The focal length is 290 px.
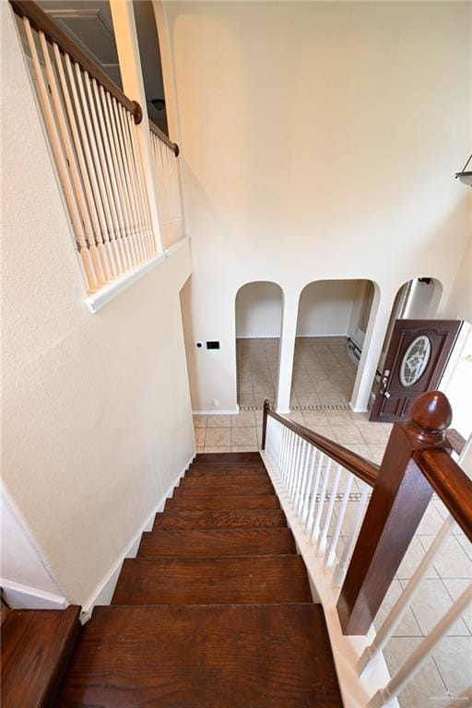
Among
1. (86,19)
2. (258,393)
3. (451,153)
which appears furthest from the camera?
(258,393)

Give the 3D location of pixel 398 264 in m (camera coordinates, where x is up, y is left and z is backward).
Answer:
(1.21, -2.19, -3.95)

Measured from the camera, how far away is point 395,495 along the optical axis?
0.76 m

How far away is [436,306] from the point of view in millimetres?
4312

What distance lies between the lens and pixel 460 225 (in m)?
3.75

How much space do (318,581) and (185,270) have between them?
3059 mm

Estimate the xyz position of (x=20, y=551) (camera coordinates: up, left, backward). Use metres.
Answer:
(-0.67, 0.73, -1.00)

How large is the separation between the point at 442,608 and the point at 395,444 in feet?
8.98

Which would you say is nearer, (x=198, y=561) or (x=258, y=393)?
(x=198, y=561)

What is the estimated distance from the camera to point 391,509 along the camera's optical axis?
0.78 m

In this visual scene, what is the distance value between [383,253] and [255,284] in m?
3.38

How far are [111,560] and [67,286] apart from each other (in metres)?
1.36

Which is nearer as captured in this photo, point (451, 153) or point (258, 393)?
point (451, 153)

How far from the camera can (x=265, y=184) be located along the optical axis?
11.5 feet

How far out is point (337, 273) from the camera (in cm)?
400

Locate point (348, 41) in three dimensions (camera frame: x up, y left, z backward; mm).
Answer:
(3132, -1121, -2939)

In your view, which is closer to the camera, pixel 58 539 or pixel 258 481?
pixel 58 539

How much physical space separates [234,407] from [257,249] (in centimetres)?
256

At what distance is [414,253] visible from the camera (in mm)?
3891

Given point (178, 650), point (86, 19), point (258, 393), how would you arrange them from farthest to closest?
point (258, 393), point (86, 19), point (178, 650)

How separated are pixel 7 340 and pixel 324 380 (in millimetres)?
5516

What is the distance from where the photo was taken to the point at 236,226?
3.71 meters

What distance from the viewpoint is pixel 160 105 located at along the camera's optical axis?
168 inches
